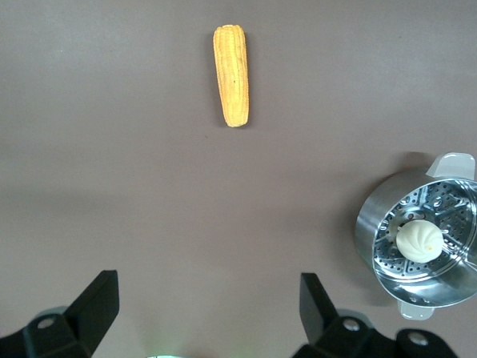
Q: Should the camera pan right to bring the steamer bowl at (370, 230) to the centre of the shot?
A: yes
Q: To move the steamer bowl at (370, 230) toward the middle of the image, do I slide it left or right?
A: left
